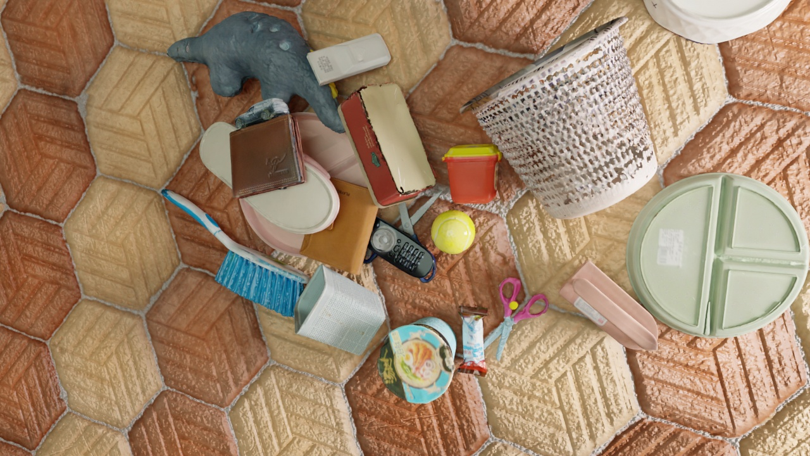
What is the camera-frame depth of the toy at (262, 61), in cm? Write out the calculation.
Opposite edges: (167, 50), (338, 104)
Real size across the line of sight ≈ 27.7 cm
Size in the image = √((338 − 167)² + (104 − 50)²) = 179 px
Focal length ≈ 580 px
Depth = focal length × real size / size in the image = 580 × 27.7 / 179 = 89.8 cm
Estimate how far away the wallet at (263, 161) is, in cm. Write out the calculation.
Opposite edges: (230, 162), (301, 145)
Real size across the line of sight ≈ 10.7 cm
Size in the image = √((301 − 230)² + (162 − 145)²) = 73 px
Depth = focal length × real size / size in the image = 580 × 10.7 / 73 = 85.0 cm
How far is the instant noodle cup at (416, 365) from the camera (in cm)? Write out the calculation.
Opposite edges: (425, 317), (425, 403)
Real size across the line of sight ≈ 12.8 cm
Size in the image = 403 − 317 = 86 px
Depth = focal length × real size / size in the image = 580 × 12.8 / 86 = 86.3 cm
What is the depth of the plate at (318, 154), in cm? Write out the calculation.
Opposite edges: (344, 134), (270, 246)
Real size across the line of sight ≈ 21.5 cm
Size in the image = √((344 − 270)² + (246 − 134)²) = 134 px
Depth = focal length × real size / size in the image = 580 × 21.5 / 134 = 93.1 cm
